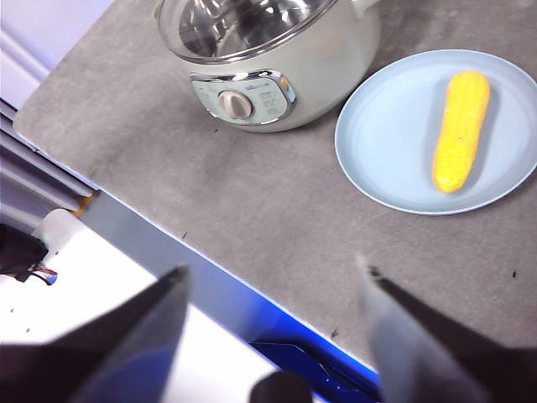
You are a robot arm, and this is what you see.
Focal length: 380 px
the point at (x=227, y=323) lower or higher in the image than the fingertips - Lower.
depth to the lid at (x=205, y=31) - 0.473 m.
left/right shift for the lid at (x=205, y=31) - 0.085 m to the left.
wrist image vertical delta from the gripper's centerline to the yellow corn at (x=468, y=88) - 0.040 m up.
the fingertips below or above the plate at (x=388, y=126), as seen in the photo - Below.
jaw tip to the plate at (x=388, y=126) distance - 0.333 m.
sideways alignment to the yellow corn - 0.188 m to the right.
